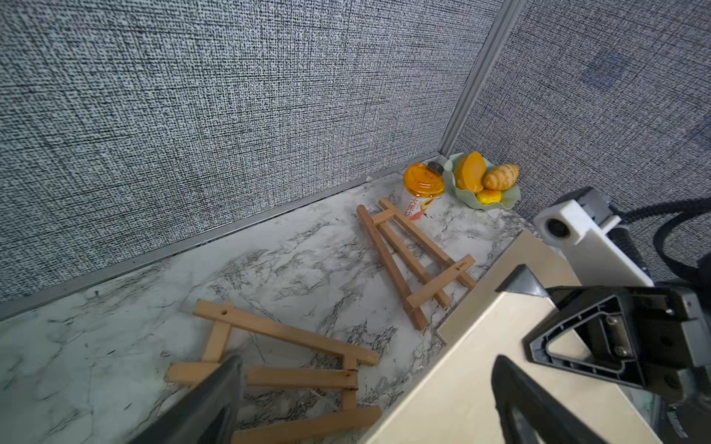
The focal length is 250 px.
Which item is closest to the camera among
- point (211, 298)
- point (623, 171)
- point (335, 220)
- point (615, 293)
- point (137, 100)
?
point (615, 293)

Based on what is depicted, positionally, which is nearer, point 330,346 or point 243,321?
point 243,321

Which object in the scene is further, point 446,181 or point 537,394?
point 446,181

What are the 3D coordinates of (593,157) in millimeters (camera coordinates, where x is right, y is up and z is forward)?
(590, 166, 636)

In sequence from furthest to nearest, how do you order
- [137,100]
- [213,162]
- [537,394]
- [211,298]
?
1. [213,162]
2. [211,298]
3. [137,100]
4. [537,394]

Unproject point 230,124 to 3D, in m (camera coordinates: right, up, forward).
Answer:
(-0.218, 0.157, 0.409)

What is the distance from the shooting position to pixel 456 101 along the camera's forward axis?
31.81 inches

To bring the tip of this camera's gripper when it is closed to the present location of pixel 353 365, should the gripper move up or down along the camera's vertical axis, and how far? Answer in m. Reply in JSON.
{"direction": "down", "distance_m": 0.140}

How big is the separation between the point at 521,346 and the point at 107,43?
0.49m

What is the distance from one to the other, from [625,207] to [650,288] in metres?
0.64

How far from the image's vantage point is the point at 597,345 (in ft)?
0.60

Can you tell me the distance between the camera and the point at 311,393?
13.78 inches

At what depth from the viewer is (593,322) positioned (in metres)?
0.18

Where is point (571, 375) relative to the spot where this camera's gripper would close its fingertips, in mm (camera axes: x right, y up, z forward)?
(158, -56, 93)

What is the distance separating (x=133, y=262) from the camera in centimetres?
39.5

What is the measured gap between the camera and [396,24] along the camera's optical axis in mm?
491

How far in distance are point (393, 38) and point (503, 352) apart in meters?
0.56

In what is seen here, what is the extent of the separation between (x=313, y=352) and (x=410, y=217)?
35.3 cm

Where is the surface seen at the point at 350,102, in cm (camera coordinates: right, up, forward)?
(-2.7, 25.6, 54.7)

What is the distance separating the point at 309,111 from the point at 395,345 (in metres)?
0.44

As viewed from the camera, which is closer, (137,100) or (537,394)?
(537,394)

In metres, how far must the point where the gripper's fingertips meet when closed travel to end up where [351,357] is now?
0.31

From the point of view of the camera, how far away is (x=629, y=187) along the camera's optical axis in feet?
1.99

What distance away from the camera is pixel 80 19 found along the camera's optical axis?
251 millimetres

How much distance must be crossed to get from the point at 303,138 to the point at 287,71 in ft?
0.42

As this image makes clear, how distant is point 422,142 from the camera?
0.83 m

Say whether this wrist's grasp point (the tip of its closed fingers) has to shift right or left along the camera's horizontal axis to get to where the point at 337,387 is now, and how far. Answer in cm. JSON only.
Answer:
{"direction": "left", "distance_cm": 3.5}
